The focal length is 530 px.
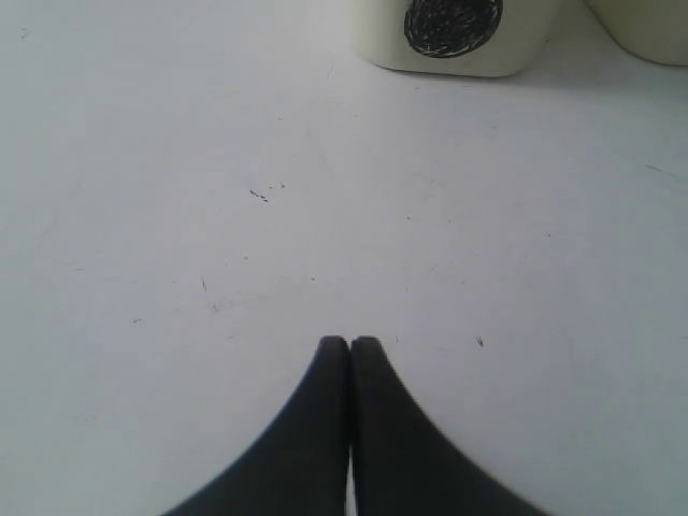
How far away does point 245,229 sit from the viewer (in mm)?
186

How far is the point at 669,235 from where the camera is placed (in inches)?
7.73

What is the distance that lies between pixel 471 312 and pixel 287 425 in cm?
10.4

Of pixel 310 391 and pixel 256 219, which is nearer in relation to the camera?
pixel 310 391

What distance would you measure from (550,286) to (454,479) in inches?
5.02

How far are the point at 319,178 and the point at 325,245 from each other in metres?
0.03

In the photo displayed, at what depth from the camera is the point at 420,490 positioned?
0.06 metres

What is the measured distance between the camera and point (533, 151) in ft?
0.72

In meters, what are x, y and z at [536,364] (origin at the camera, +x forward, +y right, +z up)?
(0.162, 0.059, -0.040)

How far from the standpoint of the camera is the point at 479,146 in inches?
8.60

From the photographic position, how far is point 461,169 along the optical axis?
21.0 centimetres

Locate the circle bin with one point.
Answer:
[377,38]

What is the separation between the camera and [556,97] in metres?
0.24

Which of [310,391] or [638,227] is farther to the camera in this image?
[638,227]

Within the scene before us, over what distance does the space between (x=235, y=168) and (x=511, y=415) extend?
0.422ft

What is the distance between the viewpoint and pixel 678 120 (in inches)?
9.32

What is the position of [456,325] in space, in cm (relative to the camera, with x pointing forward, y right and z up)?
(16.9, 3.6, -2.9)

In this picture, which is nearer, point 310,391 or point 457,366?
point 310,391
